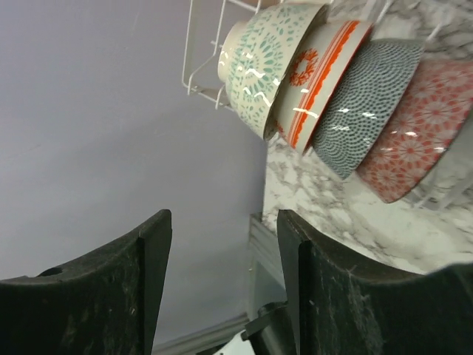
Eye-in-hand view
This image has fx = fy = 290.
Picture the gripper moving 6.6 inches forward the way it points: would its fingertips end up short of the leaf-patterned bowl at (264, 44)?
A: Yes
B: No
B
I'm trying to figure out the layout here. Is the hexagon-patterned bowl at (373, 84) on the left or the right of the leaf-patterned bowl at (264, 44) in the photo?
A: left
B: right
B
